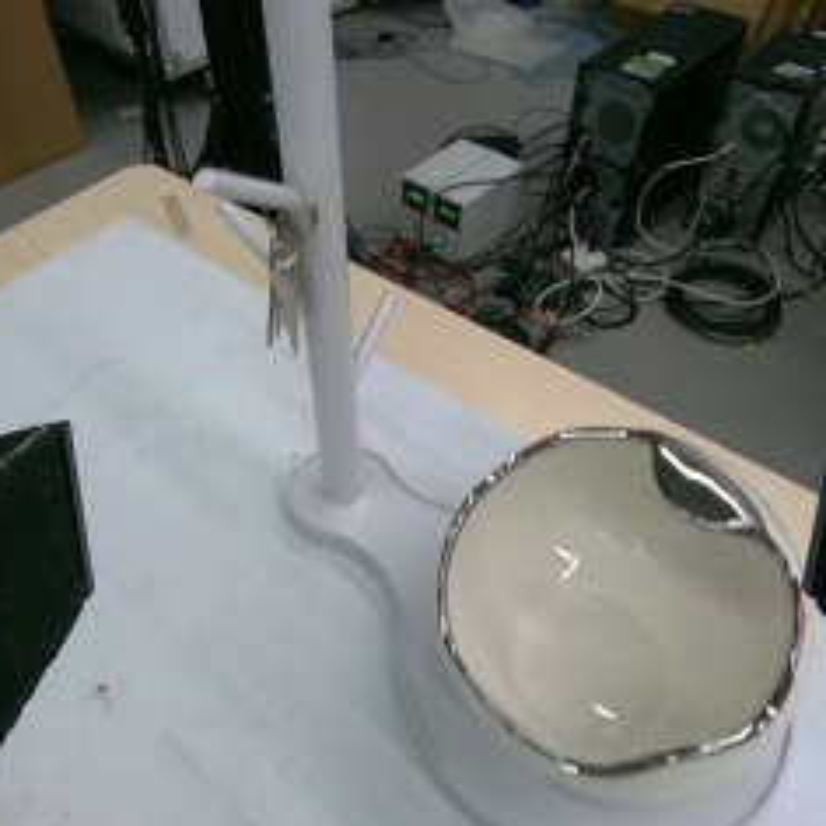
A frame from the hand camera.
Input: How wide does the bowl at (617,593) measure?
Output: roughly 121 mm
